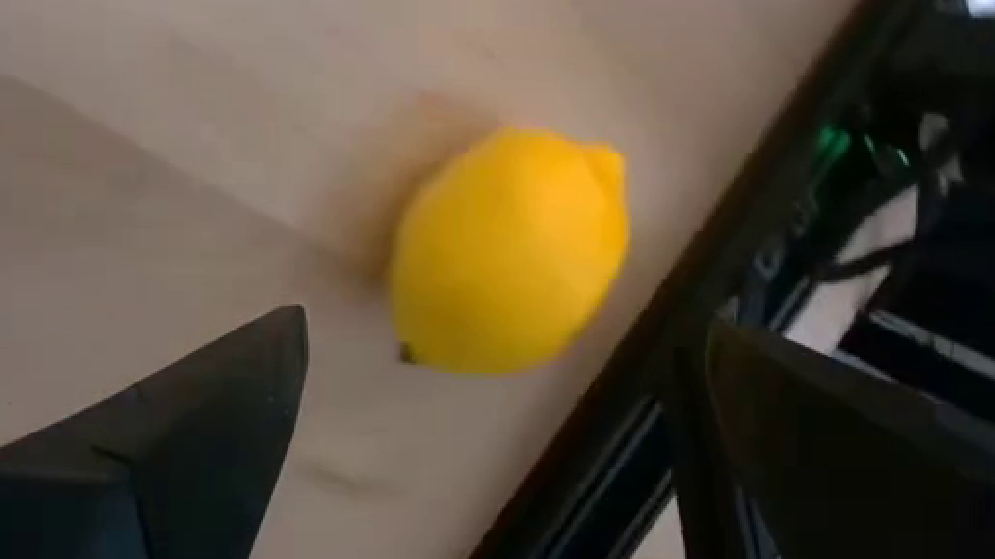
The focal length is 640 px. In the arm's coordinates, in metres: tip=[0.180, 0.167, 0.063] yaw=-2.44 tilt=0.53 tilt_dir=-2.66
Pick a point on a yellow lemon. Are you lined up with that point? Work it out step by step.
Yellow lemon: pixel (515, 226)
Where the gripper would land: (347, 176)
Gap right in the picture ≈ 0.028 m
Gap up in the picture ≈ -0.004 m
Picture right, in the arm's axes = (cos(yaw), sin(yaw)) = (cos(-2.44), sin(-2.44)) = (-0.764, -0.645)
Picture up, in the arm's axes = (-sin(yaw), cos(yaw)) = (0.645, -0.764)
Move = gap right · picture right + gap up · picture up = 0.028 · (-0.764, -0.645) + (-0.004) · (0.645, -0.764) = (-0.024, -0.015) m
Goal = tip + move = (0.180, 0.167) + (-0.024, -0.015) = (0.156, 0.152) m
Length of the move = √((-0.024)² + (-0.015)²) = 0.028 m
Lined up (within 0.02 m)? 0.028 ≥ 0.02, so no
